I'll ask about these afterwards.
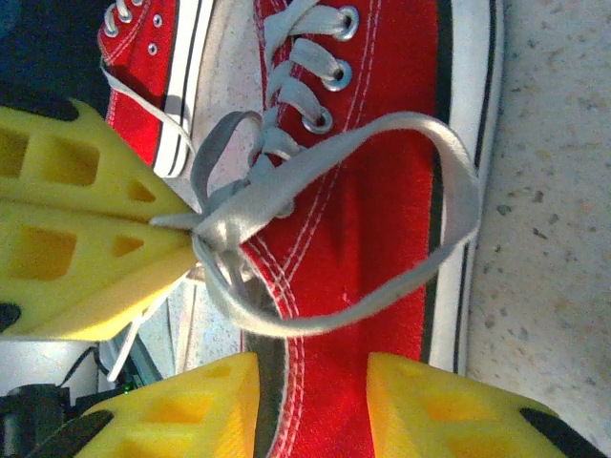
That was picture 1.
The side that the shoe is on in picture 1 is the left.
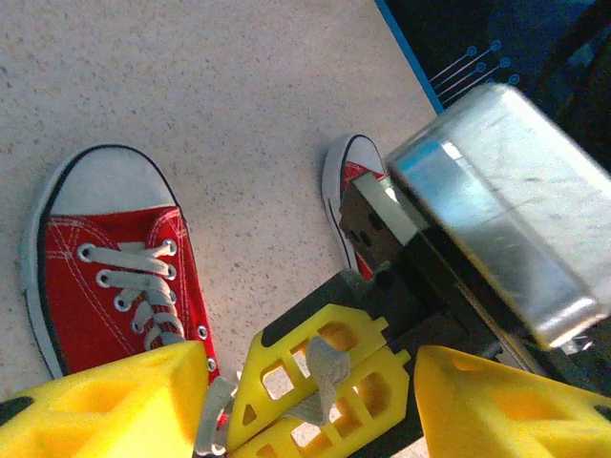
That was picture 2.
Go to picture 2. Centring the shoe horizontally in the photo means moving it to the right.
